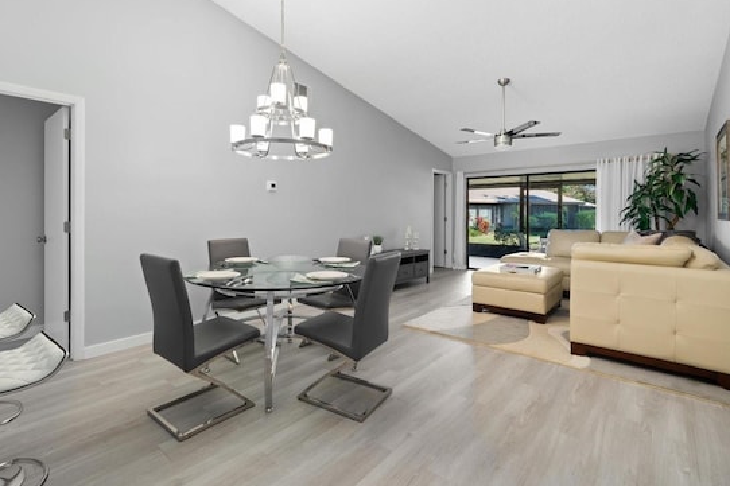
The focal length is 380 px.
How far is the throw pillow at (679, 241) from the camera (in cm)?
386.3
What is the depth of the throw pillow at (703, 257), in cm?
270.4
